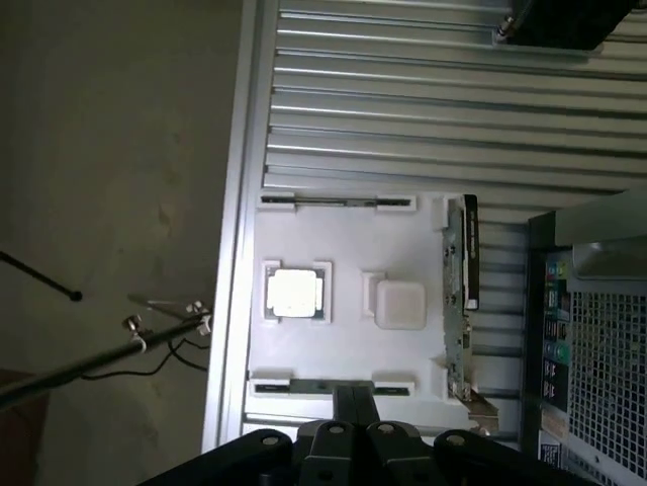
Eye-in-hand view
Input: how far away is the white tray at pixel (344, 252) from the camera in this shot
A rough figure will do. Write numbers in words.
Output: Thirty-eight centimetres
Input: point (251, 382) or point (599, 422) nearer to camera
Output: Point (599, 422)
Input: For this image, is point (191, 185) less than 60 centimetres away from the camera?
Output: Nope
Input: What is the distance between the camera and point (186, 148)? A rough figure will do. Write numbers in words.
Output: One hundred twenty-nine centimetres
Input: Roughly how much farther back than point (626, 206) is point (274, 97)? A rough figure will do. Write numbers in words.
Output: Fifteen centimetres
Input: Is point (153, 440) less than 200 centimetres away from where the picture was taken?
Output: Yep
